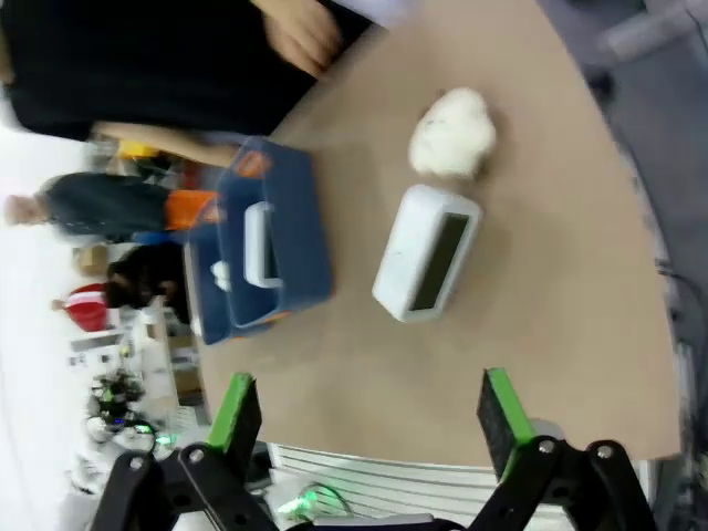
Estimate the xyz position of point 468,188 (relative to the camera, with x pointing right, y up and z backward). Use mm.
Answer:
(119, 88, -403)

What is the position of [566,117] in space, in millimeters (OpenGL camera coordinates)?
(192, 141, -311)

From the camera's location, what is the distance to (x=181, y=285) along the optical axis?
2.717 meters

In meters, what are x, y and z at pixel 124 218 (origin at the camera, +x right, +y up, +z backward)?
(-1.201, 0.282, -1.835)

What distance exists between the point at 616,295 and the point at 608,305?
0.036ft

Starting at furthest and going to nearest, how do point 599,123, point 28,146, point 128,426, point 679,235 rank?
point 28,146 → point 128,426 → point 679,235 → point 599,123

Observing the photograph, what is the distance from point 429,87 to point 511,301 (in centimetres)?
26.3

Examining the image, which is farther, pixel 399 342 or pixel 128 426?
pixel 128 426

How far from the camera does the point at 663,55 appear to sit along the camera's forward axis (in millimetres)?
769

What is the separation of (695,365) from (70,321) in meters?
5.409

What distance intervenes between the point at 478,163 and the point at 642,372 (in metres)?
0.258

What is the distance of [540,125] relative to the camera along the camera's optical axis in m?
0.332

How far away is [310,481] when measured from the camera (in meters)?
0.979

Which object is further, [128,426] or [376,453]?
[128,426]

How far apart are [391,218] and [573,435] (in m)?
0.325

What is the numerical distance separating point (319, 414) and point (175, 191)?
1.866 meters

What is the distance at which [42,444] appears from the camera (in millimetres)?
3156

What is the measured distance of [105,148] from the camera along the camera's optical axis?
356.1cm

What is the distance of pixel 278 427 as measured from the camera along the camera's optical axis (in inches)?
30.01

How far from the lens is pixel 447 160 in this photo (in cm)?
38.0

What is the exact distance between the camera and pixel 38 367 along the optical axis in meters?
3.442

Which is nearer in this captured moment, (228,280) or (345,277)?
(345,277)

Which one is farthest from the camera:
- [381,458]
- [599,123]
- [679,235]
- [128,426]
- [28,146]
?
[28,146]
